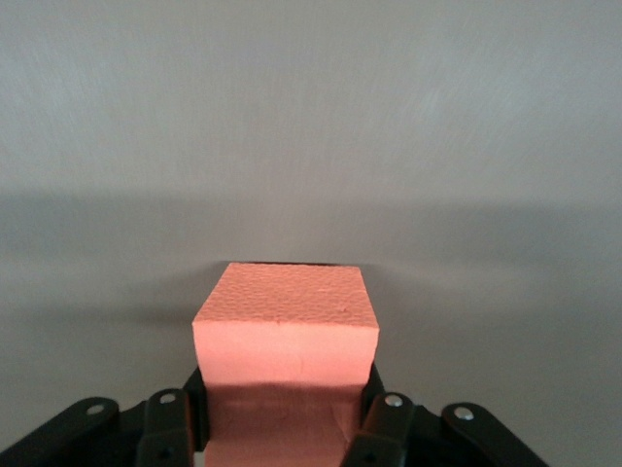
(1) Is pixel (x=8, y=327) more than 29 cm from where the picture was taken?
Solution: no
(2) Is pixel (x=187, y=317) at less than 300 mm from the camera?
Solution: yes
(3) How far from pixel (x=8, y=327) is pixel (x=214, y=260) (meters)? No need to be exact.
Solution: roughly 0.11 m
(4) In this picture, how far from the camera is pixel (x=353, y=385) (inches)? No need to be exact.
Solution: roughly 5 in
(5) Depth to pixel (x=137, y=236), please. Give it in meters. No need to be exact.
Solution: roughly 0.17 m
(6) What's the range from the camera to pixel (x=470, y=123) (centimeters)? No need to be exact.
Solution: roughly 17 cm
